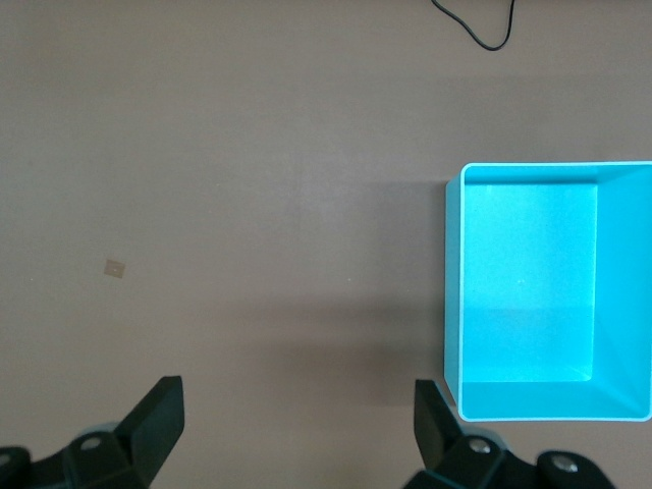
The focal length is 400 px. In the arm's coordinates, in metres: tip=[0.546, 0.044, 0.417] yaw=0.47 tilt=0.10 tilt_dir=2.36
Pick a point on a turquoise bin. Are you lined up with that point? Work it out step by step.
Turquoise bin: at (453, 306)
Spot straight below the gripper: (328, 281)
Error right in the image ≈ 0.167 m
Error up in the image ≈ -0.027 m
Image right, in the arm's axes = (cos(yaw), sin(yaw)) = (cos(0.47), sin(0.47)) = (0.892, 0.453)
Image up, in the arm's axes = (-sin(yaw), cos(yaw)) = (-0.453, 0.892)
Move = error right · image right + error up · image up = 0.167 · (0.892, 0.453) + (-0.027) · (-0.453, 0.892) = (0.161, 0.052) m
Goal = tip + move = (0.546, 0.044) + (0.161, 0.052) = (0.707, 0.096) m
Length of the move = √(0.161² + 0.052²) = 0.169 m
Lined up (within 0.02 m)? 0.169 ≥ 0.02, so no
